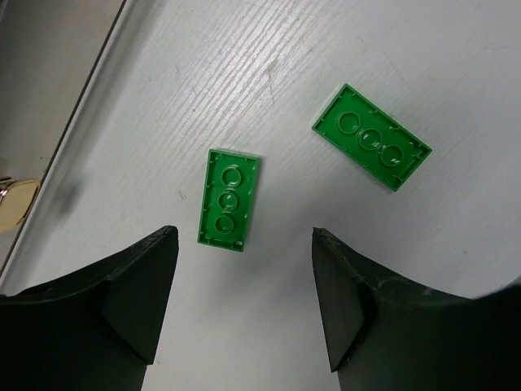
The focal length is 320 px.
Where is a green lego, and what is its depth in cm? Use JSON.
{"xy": [352, 122], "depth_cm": 19.1}
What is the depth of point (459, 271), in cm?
21.0
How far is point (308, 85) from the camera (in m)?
0.196
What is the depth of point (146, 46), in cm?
20.3
